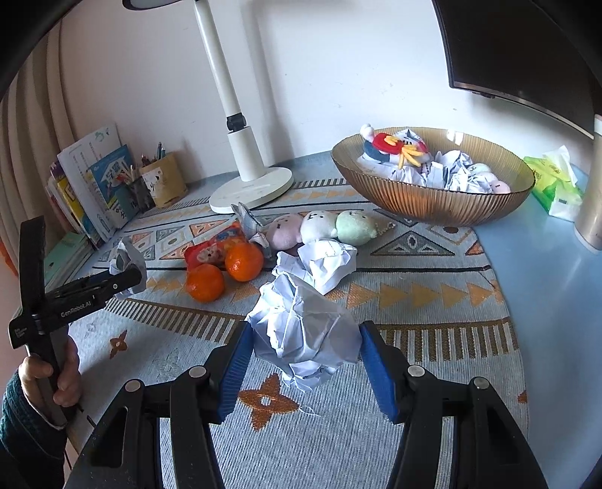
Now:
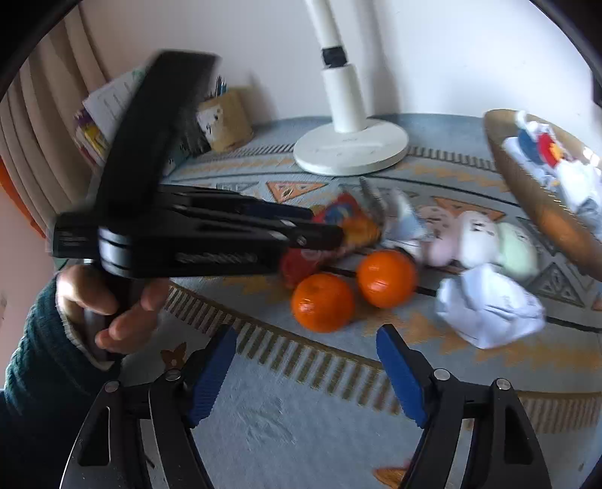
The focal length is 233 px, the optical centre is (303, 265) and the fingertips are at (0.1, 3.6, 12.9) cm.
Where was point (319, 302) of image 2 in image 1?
[198, 283]
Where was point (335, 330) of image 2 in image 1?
[214, 301]
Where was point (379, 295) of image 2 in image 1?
[237, 272]
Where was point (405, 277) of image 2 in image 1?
[251, 257]
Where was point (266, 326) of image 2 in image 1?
[176, 308]
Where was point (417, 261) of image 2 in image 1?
[265, 247]
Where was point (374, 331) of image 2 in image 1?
[239, 297]
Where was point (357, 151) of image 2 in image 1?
[250, 193]
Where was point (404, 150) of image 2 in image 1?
[286, 185]
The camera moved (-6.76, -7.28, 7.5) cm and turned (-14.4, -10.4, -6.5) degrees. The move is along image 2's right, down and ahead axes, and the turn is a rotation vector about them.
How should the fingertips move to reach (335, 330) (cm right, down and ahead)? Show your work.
Same point in image 1: (214, 301)
Lens distortion: small
Corrected for the turn = (214, 301) rotated by (14.4, 10.4, 6.5) degrees = (260, 234)
Parallax in y = 234 - 330 = -96 px
Pixels from centre = 234 - 265 = -31 px
Depth = (focal length × move down - pixels from centre × move ahead) / parallax = (233 × (-7.28) - (-31) × 7.5) / (-96) = (-1696.24 - (-232.5)) / (-96) = -1463.74 / (-96) = 15.2 cm
Right of the camera ≈ 2.2 cm
Down from the camera ≈ 4.4 cm
Offset = (right, down, depth) - fingertips = (2.2, 4.4, 15.2) - (0.1, 3.6, 12.9) = (2.1, 0.8, 2.3) cm
If I closed now, would that point be between the fingertips? no
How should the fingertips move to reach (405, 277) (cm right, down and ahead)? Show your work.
Same point in image 1: (251, 257)
Lens distortion: too large to triangulate
Depth by eye ≈ 12.8 cm
Right of the camera ≈ 6.1 cm
Down from the camera ≈ 0.7 cm
Offset = (right, down, depth) - fingertips = (6.1, 0.7, 12.8) - (0.1, 3.6, 12.9) = (6.0, -2.9, -0.1) cm
If I closed now, would that point be between the fingertips? no
